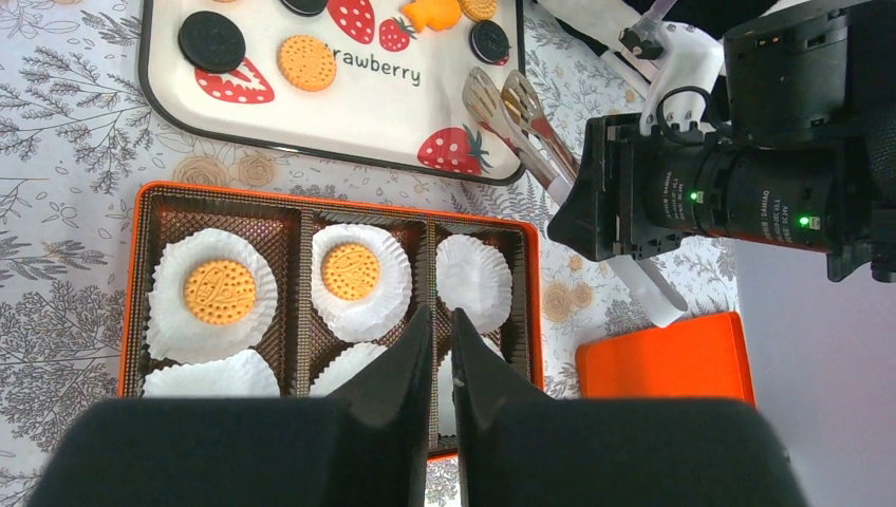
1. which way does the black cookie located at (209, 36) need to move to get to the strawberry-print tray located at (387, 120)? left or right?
right
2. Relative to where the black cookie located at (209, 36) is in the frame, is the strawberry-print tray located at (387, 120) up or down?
down
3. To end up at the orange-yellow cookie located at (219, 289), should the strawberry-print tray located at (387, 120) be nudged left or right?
left
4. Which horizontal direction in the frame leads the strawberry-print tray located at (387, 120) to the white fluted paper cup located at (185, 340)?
left
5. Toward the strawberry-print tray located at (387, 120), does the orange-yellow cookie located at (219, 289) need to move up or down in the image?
up
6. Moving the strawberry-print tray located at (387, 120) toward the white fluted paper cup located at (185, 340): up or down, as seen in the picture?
down
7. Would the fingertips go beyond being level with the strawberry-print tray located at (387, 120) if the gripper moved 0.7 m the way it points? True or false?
true
